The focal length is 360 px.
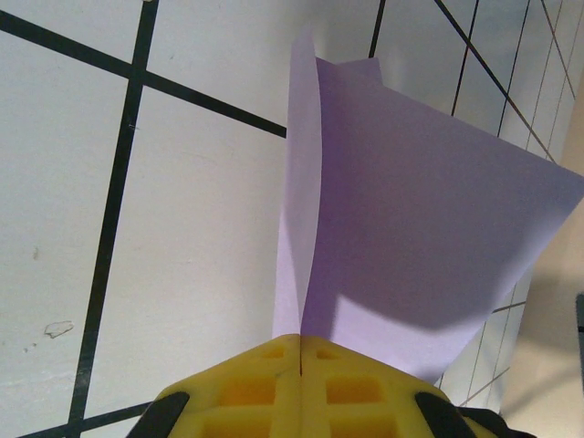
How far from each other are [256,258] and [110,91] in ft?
0.244

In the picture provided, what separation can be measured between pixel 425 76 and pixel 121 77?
16.9cm

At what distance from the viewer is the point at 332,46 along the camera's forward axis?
0.479 ft

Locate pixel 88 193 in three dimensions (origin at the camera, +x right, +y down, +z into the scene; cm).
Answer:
(-5.2, -0.7, 9.3)

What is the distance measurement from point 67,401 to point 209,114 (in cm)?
9.2

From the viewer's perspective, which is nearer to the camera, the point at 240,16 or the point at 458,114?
the point at 240,16

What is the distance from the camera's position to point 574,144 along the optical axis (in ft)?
1.784

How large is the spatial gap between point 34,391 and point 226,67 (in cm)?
10.6

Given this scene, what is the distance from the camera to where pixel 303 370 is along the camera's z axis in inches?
2.82

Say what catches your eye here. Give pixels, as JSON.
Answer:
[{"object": "paper plane", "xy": [411, 228]}]

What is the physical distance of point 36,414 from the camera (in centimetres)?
9.4

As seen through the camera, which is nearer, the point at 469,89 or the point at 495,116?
the point at 469,89

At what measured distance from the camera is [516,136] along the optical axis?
347 mm

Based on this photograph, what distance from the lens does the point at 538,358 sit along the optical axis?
0.562 m

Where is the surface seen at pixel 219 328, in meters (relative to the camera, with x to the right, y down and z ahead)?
(-0.026, 0.039, 0.132)

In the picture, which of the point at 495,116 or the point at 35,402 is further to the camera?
the point at 495,116

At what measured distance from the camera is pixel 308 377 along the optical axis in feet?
0.226

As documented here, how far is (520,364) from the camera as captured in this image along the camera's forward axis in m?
0.577
